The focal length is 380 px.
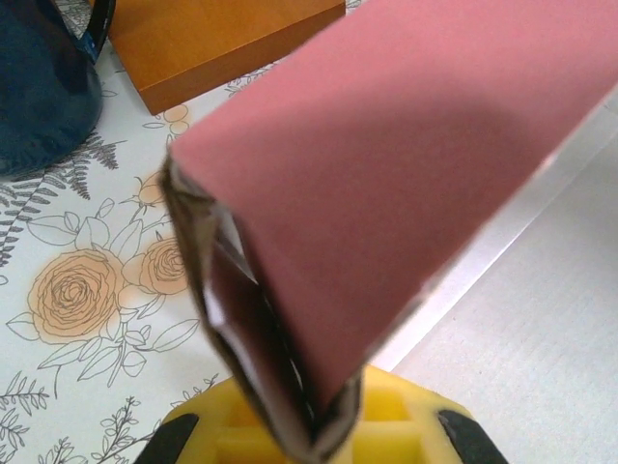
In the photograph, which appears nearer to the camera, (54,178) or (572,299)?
(572,299)

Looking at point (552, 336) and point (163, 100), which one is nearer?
point (552, 336)

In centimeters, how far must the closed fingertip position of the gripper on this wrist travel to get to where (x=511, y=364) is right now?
9.4

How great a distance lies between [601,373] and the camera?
0.145m

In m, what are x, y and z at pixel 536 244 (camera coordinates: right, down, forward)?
(0.099, 0.005, 0.166)

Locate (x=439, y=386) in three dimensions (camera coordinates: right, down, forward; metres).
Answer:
(0.049, 0.059, 0.144)

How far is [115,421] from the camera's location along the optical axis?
14.0cm

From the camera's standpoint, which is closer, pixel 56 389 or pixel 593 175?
pixel 56 389

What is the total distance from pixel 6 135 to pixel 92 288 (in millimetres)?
72

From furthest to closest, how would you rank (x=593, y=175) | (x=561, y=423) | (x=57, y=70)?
(x=593, y=175), (x=57, y=70), (x=561, y=423)

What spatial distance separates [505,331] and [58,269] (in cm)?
19.2

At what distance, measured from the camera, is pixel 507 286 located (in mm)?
158

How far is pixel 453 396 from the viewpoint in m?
0.142

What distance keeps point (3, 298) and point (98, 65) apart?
13.2 cm

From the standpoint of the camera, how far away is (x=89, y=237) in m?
0.169

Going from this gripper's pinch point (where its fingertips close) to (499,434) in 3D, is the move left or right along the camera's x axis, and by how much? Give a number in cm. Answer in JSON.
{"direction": "right", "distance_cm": 6.7}

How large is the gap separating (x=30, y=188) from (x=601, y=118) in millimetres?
288

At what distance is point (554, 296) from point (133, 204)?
191 millimetres

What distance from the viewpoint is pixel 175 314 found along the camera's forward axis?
0.156 m

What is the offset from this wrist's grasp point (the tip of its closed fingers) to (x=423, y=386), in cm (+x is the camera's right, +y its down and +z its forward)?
(4.1, 2.5, 5.0)

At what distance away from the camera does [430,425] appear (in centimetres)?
5.9

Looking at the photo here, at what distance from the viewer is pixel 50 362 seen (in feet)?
0.488

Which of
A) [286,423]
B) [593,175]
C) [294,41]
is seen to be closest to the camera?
[286,423]

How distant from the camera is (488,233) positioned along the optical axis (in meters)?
0.168

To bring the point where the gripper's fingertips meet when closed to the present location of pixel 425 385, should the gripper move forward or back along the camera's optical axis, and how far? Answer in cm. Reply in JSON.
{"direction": "forward", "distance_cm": 5.0}

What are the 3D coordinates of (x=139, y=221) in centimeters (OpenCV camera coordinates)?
(-7.9, -0.5, 17.2)

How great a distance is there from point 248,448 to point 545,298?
145 mm
